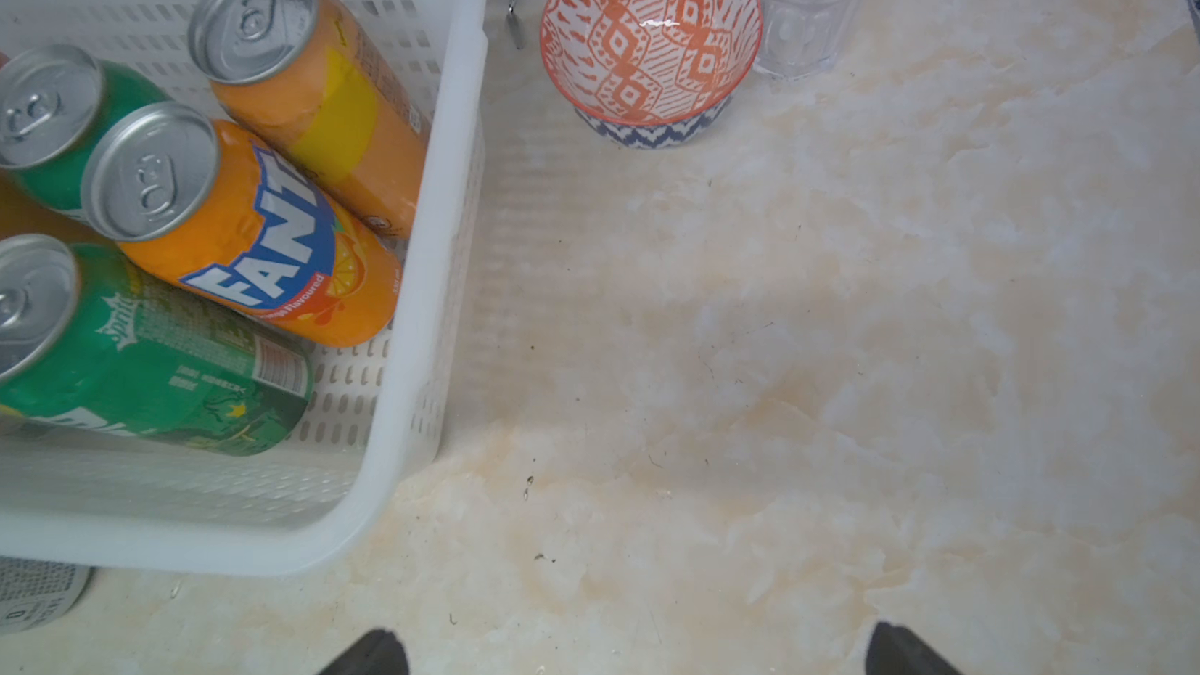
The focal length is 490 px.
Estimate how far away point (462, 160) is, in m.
0.184
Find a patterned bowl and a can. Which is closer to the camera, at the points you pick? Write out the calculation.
Patterned bowl: at (650, 20), depth ≈ 29.5 cm
Can: at (302, 78), depth ≈ 18.9 cm
Comparison: 18.9 < 29.5
Answer: can
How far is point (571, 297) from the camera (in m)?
0.278
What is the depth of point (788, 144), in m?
0.290
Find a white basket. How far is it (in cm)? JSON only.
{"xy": [64, 496], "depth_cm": 18.2}
